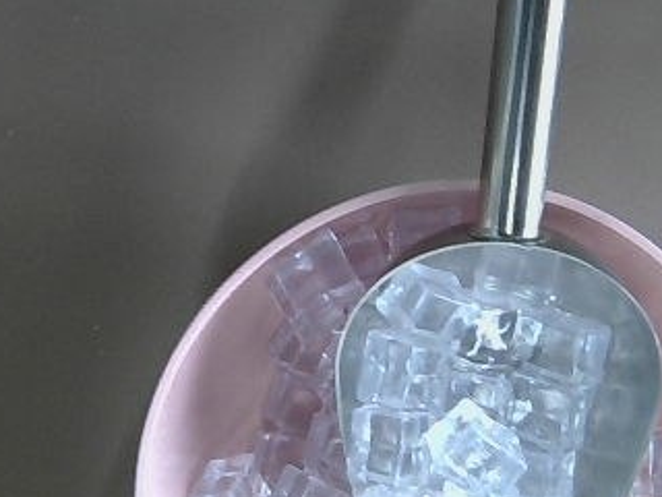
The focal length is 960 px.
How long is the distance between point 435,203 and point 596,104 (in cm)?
12.6

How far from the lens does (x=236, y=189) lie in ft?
1.24

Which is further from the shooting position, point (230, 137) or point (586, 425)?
point (230, 137)

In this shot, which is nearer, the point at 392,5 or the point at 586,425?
the point at 586,425

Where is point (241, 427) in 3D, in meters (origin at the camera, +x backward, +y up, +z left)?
(-0.365, -0.069, 0.035)

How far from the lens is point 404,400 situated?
30.4 cm

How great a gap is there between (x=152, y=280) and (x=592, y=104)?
0.624ft

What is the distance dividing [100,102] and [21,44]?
0.04 meters

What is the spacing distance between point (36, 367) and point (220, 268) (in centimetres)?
8.3

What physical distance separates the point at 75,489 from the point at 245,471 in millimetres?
87

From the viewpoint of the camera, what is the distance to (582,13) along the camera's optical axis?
0.39m

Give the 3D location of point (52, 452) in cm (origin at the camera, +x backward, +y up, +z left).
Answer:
(-38.0, -8.2, 11.2)

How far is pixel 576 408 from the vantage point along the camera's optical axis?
30.3cm

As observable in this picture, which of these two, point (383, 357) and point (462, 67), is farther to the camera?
point (462, 67)

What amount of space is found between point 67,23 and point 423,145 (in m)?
0.15

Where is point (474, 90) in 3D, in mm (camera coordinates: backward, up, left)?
(-385, 63, -57)

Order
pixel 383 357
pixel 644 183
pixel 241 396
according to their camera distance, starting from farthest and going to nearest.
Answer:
pixel 644 183
pixel 241 396
pixel 383 357

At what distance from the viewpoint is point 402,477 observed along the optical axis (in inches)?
12.09

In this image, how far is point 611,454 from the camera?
30.4 cm

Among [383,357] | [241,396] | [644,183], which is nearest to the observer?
[383,357]

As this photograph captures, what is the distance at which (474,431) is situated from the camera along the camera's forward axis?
0.30 m

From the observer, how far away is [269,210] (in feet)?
1.25

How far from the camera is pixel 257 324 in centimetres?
34.6
